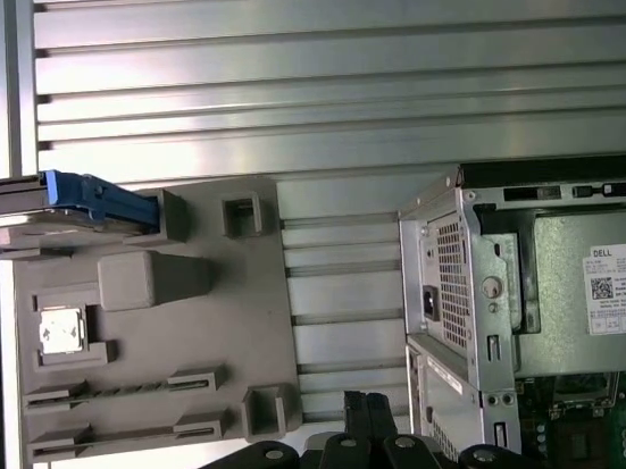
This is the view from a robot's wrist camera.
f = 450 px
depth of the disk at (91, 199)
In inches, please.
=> Its depth is about 9.2 inches.
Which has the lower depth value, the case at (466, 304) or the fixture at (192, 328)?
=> Looks like the case.
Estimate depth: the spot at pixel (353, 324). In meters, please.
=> Around 0.366 meters.
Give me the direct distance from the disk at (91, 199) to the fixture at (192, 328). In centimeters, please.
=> Approximately 16.1 centimeters.
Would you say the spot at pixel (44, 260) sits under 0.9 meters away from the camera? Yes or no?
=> yes
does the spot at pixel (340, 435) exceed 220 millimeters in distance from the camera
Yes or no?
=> no
